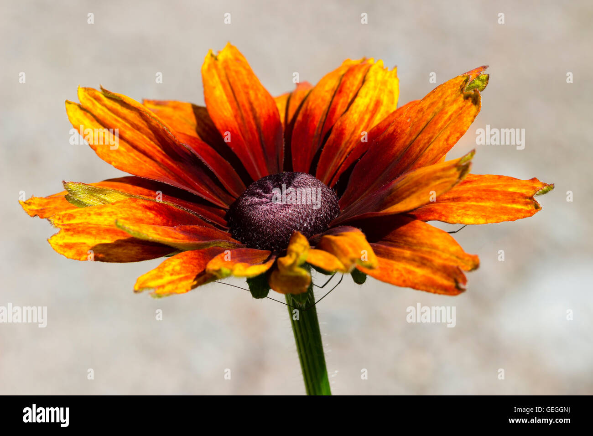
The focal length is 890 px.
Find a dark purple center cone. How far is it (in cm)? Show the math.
Location: (281, 210)
Endpoints: (229, 225), (335, 195)
Span in the image = sqrt((335 - 229)^2 + (225 - 195)^2) = 110 px
Real span: about 1.9 cm
Depth = focal length * real span / span in the image = 890 * 1.9 / 110 = 15.4 cm
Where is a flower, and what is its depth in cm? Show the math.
Location: (284, 183)
Endpoints: (24, 204), (551, 186)
Span in the image = sqrt((551 - 24)^2 + (204 - 186)^2) = 527 px
Real span: about 9.1 cm
Depth = focal length * real span / span in the image = 890 * 9.1 / 527 = 15.4 cm
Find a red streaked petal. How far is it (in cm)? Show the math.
Location: (142, 143)
Endpoints: (67, 101), (231, 201)
Span in the image = sqrt((231 - 67)^2 + (201 - 101)^2) = 192 px
Real span: about 3.4 cm
Depth = focal length * real span / span in the image = 890 * 3.4 / 192 = 15.8 cm
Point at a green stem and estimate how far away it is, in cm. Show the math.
Location: (308, 342)
Endpoints: (300, 295), (319, 394)
Span in the image = sqrt((319 - 300)^2 + (394 - 295)^2) = 101 px
Real span: about 1.7 cm
Depth = focal length * real span / span in the image = 890 * 1.7 / 101 = 15.0 cm
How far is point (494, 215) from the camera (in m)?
0.138
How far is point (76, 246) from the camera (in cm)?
13.9
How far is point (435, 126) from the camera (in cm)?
14.7
